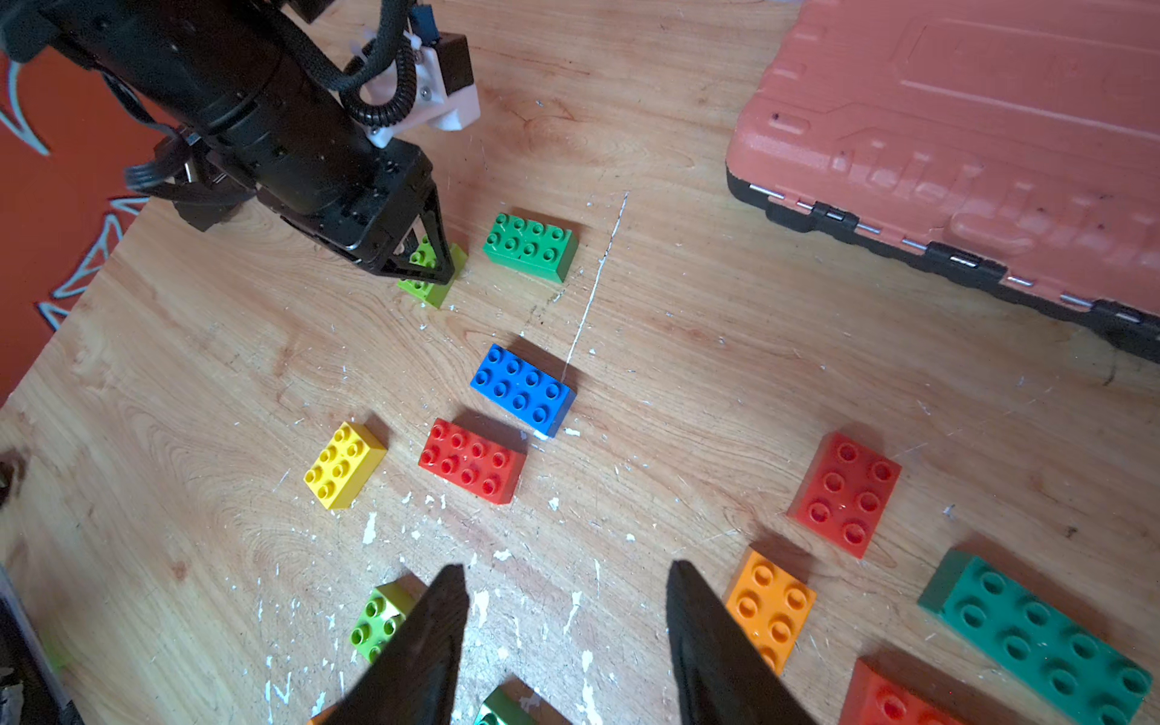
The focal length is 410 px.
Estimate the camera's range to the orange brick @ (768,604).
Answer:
19.8 cm
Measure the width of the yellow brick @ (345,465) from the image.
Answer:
3.7 cm
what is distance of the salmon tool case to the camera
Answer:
19.8 cm
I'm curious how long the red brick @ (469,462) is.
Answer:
6.5 cm
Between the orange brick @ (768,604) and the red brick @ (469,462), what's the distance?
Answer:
17.9 cm
